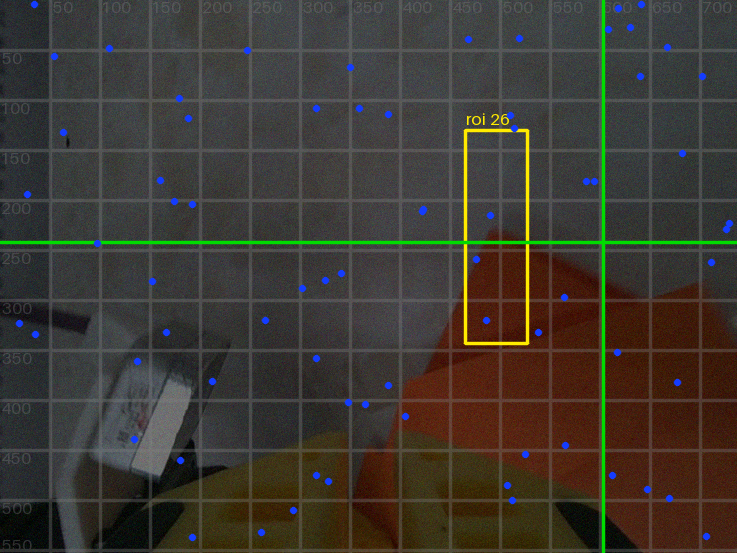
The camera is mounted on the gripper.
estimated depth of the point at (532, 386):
13.9 cm.
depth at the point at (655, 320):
11.7 cm.
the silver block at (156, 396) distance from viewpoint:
13.1 cm.
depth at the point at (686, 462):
11.4 cm.
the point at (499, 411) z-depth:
14.6 cm.
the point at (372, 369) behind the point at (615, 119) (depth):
5.9 cm.
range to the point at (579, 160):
13.3 cm.
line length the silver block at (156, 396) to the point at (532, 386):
11.3 cm.
